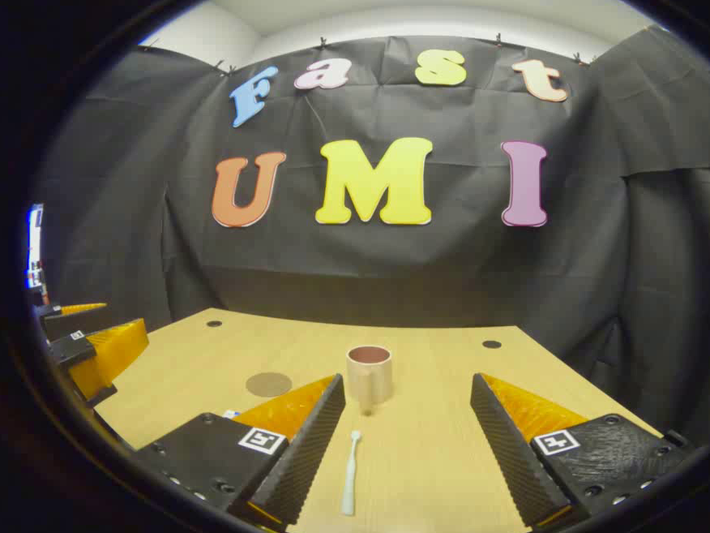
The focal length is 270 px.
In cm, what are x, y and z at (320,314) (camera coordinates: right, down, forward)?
(-11.6, 17.5, 83.2)

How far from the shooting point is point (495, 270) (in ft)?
2.227

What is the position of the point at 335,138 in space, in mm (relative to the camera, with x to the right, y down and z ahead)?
(-88, -478, 769)

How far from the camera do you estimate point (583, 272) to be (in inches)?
22.74

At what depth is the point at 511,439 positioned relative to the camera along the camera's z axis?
6.4cm

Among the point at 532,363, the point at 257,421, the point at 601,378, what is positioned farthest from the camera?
the point at 601,378

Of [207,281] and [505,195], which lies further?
[207,281]

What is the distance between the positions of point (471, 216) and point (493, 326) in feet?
1.327

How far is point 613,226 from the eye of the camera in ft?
1.670

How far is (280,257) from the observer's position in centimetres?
82.5

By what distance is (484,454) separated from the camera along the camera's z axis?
234 mm

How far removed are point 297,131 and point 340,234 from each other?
47.4cm

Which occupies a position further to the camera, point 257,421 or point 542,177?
point 542,177

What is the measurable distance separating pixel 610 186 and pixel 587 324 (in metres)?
0.558

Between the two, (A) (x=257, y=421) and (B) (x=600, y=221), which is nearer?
(A) (x=257, y=421)

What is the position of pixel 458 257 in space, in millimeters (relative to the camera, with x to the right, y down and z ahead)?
(293, -29, 697)

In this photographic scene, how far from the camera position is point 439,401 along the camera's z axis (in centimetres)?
38.5

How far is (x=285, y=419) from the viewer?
9.5 cm

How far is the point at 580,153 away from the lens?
1.716 feet

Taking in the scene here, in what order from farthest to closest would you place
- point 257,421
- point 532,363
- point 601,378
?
point 601,378
point 532,363
point 257,421

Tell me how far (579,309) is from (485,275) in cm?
37.0

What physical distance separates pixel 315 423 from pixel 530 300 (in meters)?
0.800

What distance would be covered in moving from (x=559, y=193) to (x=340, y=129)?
2.452ft
